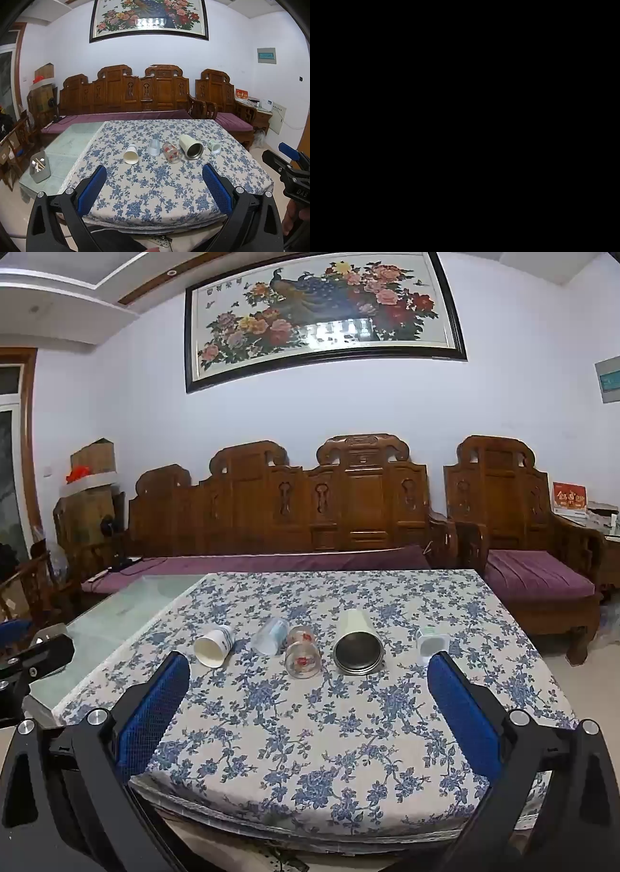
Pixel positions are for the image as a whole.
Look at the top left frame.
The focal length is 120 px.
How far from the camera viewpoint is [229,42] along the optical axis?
1.248 metres

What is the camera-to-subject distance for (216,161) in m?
0.525

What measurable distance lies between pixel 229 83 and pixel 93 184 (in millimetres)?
2066

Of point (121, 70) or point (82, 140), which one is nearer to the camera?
point (82, 140)

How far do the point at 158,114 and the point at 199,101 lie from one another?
0.542 meters

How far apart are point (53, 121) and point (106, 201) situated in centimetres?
172.6

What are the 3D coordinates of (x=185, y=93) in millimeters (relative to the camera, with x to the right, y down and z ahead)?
(433, -529, 1574)

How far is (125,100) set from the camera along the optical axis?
62.20 inches

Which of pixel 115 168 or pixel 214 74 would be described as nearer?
pixel 115 168

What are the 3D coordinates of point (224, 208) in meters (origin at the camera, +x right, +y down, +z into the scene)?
(0.052, 0.057, 0.063)

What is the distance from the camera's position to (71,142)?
26.82 inches

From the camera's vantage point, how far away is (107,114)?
1.487 metres

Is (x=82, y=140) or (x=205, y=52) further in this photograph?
(x=205, y=52)

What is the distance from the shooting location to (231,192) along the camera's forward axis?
2.65 inches

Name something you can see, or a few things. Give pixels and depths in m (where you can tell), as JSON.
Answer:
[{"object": "carved wooden sofa", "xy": [126, 97], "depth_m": 1.569}, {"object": "clear plastic cup", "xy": [154, 147]}, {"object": "cream steel-lined tumbler", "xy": [190, 146]}, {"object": "floral tablecloth", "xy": [155, 190], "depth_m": 0.395}, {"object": "small pale green cup", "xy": [214, 146], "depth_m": 0.563}, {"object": "grey caddy", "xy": [40, 169]}]

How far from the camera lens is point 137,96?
157.3 centimetres

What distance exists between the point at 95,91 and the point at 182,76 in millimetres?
1266

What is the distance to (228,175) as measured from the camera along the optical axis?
1.421ft
